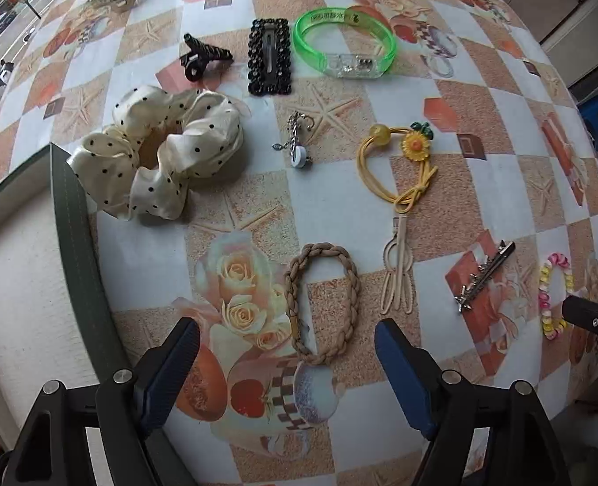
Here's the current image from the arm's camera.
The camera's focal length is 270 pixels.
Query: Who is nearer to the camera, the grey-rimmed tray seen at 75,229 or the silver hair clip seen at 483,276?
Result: the grey-rimmed tray
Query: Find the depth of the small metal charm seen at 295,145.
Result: about 14.9 centimeters
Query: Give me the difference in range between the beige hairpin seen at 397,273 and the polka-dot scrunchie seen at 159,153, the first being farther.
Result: about 2.2 centimeters
